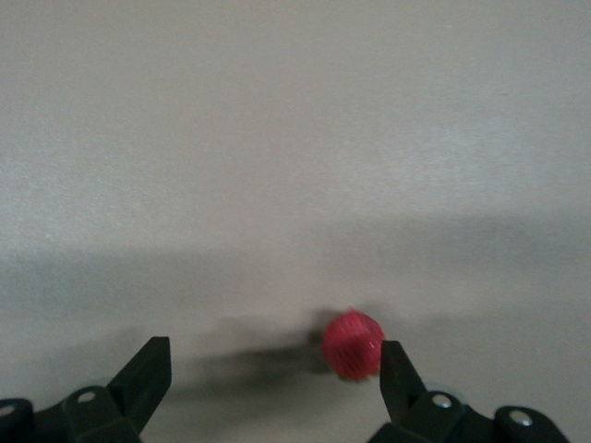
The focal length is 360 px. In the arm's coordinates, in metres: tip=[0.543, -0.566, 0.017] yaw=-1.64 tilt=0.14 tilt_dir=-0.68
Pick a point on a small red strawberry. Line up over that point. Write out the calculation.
Small red strawberry: at (354, 336)
Going straight down, the gripper lands at: (275, 345)
Gap right in the picture ~ 0.037 m
Gap up in the picture ~ 0.009 m
Picture right, in the arm's axes = (cos(yaw), sin(yaw)) = (cos(-1.64), sin(-1.64)) = (-0.069, -0.998)
Picture up, in the arm's axes = (-sin(yaw), cos(yaw)) = (0.998, -0.069)
Move = gap right * picture right + gap up * picture up = 0.037 * (-0.069, -0.998) + 0.009 * (0.998, -0.069) = (0.006, -0.038) m
Goal = tip + move = (0.543, -0.566) + (0.006, -0.038) = (0.549, -0.604) m
Distance to move = sqrt(0.006**2 + (-0.038)**2) = 0.038 m
Lined up already (within 0.02 m)? 0.038 >= 0.02, so no
